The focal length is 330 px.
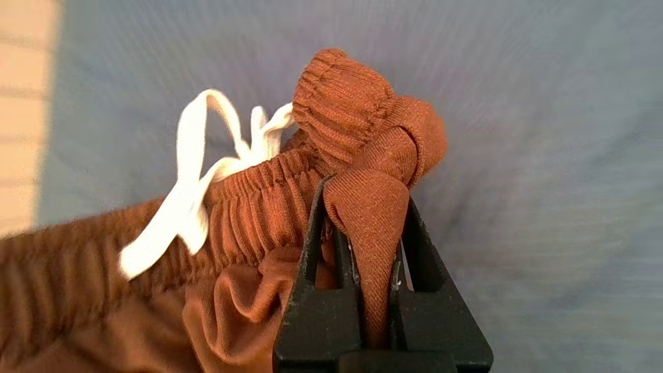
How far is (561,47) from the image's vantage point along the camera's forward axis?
131mm

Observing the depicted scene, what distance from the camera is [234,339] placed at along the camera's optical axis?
0.423 feet

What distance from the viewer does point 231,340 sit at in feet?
0.42

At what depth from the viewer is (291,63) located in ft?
0.56

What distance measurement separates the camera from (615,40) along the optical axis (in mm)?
126

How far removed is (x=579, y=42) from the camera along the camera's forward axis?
0.13m

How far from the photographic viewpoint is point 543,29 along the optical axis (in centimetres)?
13.2

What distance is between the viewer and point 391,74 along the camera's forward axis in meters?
0.15

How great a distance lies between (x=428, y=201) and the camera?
16.1cm

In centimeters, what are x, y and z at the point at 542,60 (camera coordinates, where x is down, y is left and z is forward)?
(-5.2, -8.5, 13.3)
